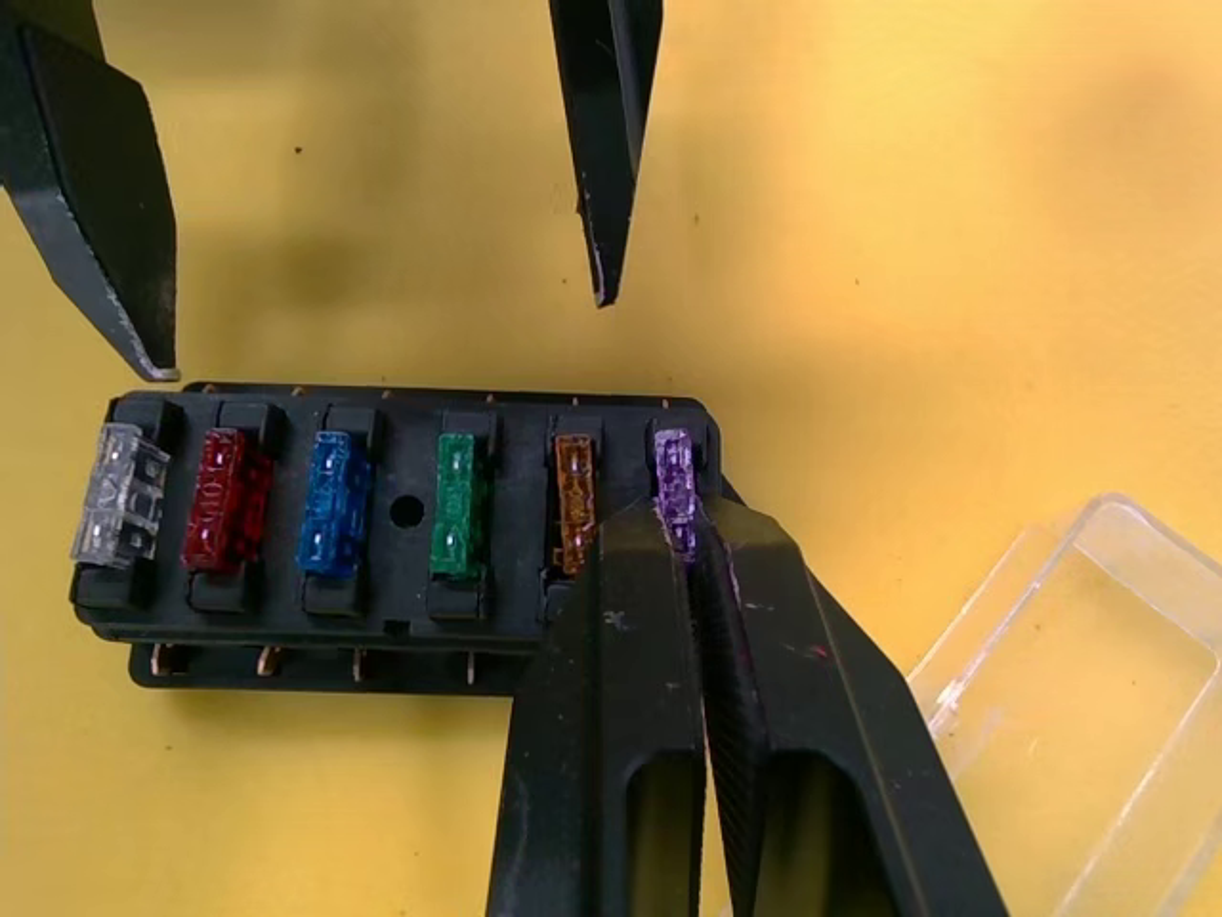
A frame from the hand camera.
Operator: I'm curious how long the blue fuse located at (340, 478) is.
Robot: 2.0 centimeters
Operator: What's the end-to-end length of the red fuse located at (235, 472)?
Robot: 2.0 centimeters
